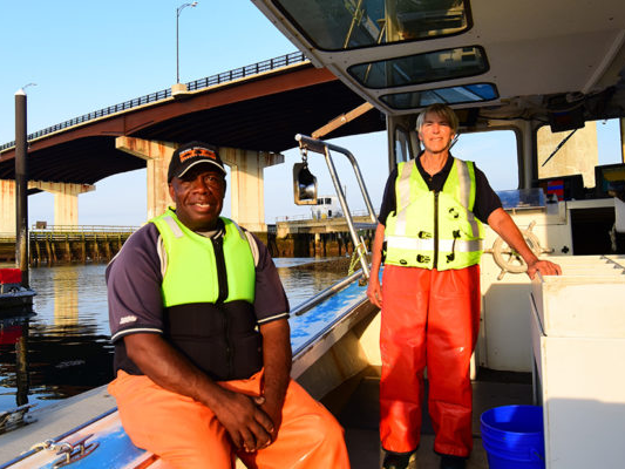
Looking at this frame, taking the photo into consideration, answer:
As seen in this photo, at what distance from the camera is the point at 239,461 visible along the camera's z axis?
1766 millimetres

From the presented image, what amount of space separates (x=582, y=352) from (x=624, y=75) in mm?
4262

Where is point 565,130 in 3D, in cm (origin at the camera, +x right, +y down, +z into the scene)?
(260, -107, 539)

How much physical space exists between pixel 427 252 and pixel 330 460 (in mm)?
1184

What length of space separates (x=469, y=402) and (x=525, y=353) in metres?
1.48

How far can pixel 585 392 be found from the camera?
1462 millimetres

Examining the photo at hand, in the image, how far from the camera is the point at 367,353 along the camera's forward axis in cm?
440

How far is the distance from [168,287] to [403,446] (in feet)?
4.96

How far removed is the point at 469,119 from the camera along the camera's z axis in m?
5.35

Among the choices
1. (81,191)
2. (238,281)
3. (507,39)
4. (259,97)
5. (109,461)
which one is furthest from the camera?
(81,191)

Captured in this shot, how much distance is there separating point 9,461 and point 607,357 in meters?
1.75

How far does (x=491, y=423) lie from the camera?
2276 mm

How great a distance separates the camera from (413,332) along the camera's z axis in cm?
259

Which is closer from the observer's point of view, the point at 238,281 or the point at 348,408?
the point at 238,281

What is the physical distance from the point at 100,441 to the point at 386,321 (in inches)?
58.3

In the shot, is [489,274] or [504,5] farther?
[489,274]

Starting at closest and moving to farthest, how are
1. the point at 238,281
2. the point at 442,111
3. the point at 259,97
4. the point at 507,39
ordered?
the point at 238,281 → the point at 442,111 → the point at 507,39 → the point at 259,97

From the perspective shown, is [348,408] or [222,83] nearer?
[348,408]

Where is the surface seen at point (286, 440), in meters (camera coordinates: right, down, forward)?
(-0.09, 0.70, 1.77)

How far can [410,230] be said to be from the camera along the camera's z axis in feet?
8.68

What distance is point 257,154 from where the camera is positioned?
113 feet

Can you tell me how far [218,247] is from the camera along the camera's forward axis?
1.87m

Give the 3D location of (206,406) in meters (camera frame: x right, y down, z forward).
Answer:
(-0.33, 0.54, 1.64)
